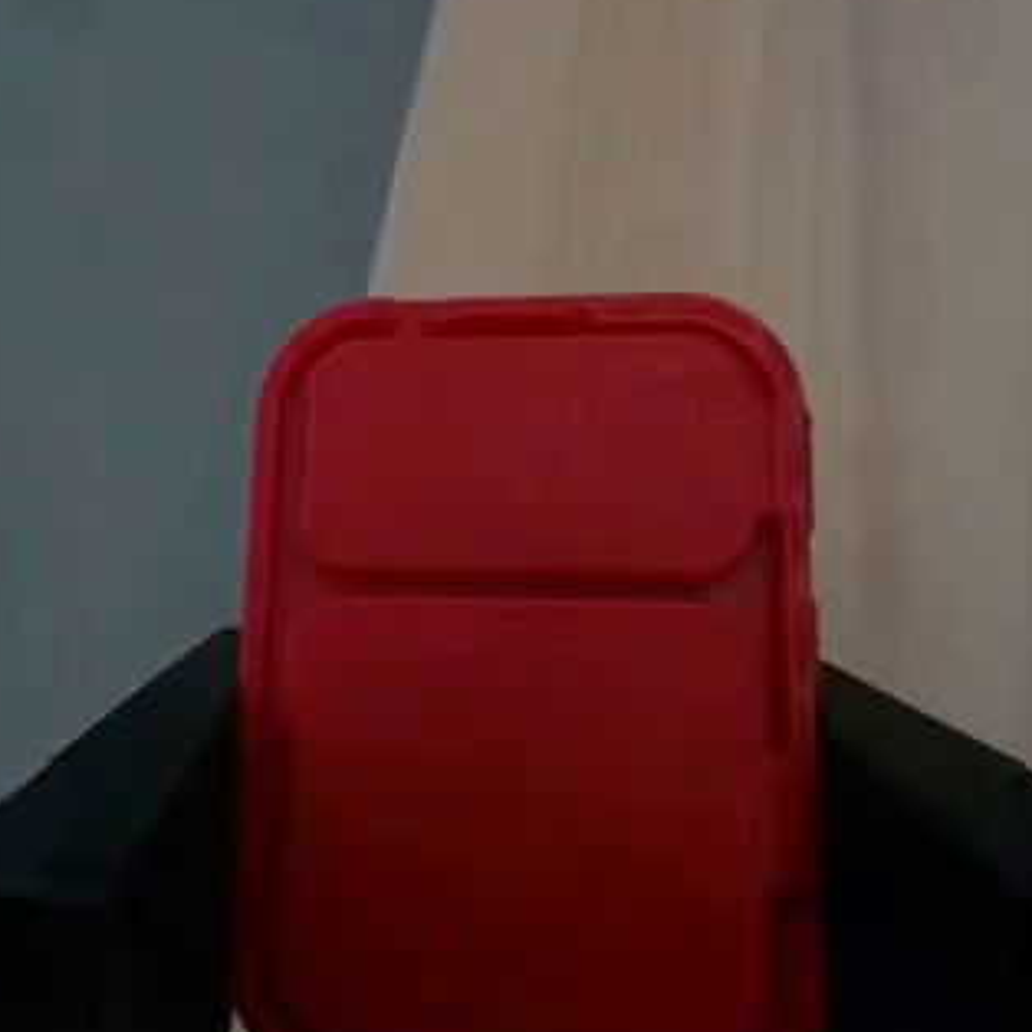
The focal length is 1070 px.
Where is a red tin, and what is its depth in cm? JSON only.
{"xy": [527, 681], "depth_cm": 8.0}
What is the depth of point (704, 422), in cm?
8.1
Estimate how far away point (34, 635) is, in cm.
110.8
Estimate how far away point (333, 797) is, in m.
0.080
